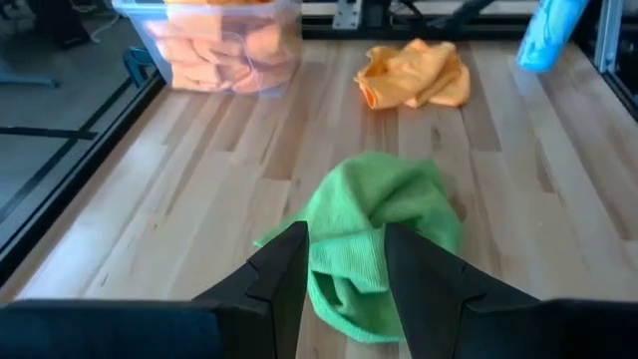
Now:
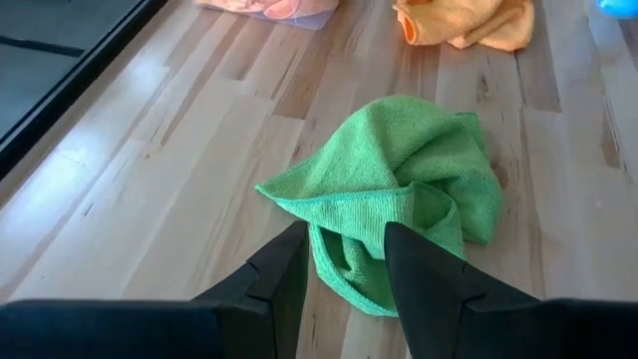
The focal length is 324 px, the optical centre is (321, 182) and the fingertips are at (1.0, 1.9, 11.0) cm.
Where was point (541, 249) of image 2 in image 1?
[502, 270]
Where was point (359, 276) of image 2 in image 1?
[351, 309]
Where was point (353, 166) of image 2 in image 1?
[335, 215]
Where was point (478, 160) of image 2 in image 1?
[438, 199]
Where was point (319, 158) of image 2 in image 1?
[306, 212]
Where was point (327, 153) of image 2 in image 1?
[312, 207]
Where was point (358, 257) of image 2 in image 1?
[348, 293]
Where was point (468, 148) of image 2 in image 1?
[428, 190]
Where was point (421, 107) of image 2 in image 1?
[387, 160]
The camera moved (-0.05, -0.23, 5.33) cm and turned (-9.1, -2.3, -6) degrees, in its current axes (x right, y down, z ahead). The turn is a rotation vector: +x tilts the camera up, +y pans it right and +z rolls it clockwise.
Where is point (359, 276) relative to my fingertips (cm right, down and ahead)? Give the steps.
Match in image 1: (351, 309)
Lens distortion: small
Corrected for the turn = (351, 309) rotated by (9.1, 2.3, 6) degrees = (352, 256)
Disparity in y = 256 - 276 = -20 px
Pixels from centre = 256 - 182 = 74 px
Depth = (focal length · move down - pixels from centre · move ahead) / disparity = (324 · (-0.23) - 74 · 5.33) / (-20) = (-74.52 - 394.42) / (-20) = -468.94 / (-20) = 23.4 cm
Right of the camera = (x - centre x) · depth / focal length = (359 - 321) · 23.4 / 324 = 2.7 cm
Down from the camera = (y - centre y) · depth / focal length = (276 - 182) · 23.4 / 324 = 6.8 cm
From the fingertips = (right, down, depth) - fingertips = (2.7, 6.8, 23.4) - (1.0, 1.9, 11.0) = (1.7, 4.9, 12.4) cm
Would the fingertips close on that exact spot? no
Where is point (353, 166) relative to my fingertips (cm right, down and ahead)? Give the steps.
Match in image 1: (335, 215)
Lens distortion: small
Corrected for the turn = (335, 215) rotated by (9.1, 2.3, 6) degrees = (347, 165)
Disparity in x = 347 - 353 = -6 px, too small to triangulate
Estimated depth ≈ 26.5 cm
Right of the camera = (x - centre x) · depth / focal length = (353 - 321) · 26.5 / 324 = 2.6 cm
Down from the camera = (y - centre y) · depth / focal length = (166 - 182) · 26.5 / 324 = -1.3 cm
From the fingertips = (right, down, depth) - fingertips = (2.6, -1.3, 26.5) - (1.0, 1.9, 11.0) = (1.6, -3.2, 15.5) cm
Would the fingertips close on that exact spot? no
